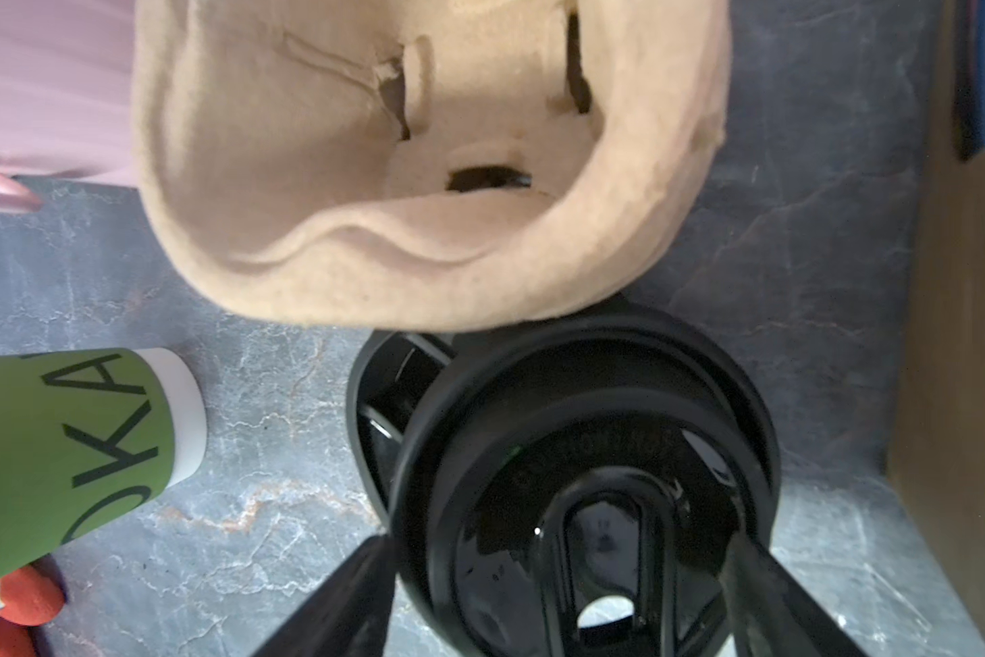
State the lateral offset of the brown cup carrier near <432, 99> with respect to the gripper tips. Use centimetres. left by 3.0 cm
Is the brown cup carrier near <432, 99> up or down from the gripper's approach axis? up
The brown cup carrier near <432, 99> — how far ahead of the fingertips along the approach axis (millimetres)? 54 mm
